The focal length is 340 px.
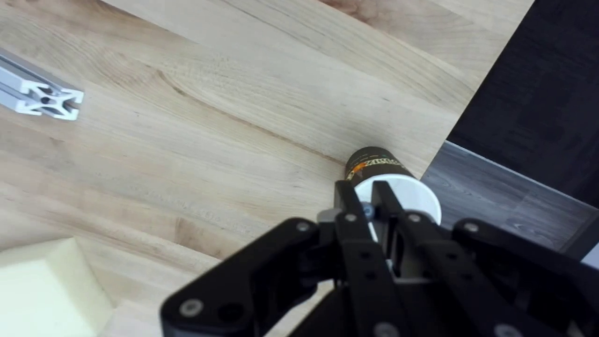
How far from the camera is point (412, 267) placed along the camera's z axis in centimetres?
11.3

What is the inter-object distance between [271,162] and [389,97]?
15.1cm

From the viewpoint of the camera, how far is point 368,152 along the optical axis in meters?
0.367

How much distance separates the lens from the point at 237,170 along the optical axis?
40.7 centimetres

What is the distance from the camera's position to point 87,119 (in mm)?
389

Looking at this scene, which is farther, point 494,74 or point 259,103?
point 494,74

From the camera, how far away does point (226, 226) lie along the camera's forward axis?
43.9 centimetres

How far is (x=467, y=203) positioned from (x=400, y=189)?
1235mm

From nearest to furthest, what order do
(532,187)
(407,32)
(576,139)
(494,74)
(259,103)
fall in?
(407,32)
(259,103)
(494,74)
(576,139)
(532,187)

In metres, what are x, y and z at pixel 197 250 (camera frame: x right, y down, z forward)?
(-0.139, 0.107, 0.456)

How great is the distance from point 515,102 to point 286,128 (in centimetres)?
112.9

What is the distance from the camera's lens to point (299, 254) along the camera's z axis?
0.372ft

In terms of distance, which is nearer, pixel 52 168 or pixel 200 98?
pixel 200 98

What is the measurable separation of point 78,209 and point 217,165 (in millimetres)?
196

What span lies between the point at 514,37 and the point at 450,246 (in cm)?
128.0

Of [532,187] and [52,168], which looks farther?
[532,187]

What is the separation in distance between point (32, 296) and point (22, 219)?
9.9cm

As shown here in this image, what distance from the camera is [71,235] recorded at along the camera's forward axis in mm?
454

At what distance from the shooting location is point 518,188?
4.368 ft

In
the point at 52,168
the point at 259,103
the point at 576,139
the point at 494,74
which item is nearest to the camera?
the point at 259,103

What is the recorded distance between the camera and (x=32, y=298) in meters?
0.433

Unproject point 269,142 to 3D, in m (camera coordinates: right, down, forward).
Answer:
(-0.037, -0.031, 0.392)

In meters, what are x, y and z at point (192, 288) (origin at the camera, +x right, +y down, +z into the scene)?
(-0.029, 0.031, 0.090)
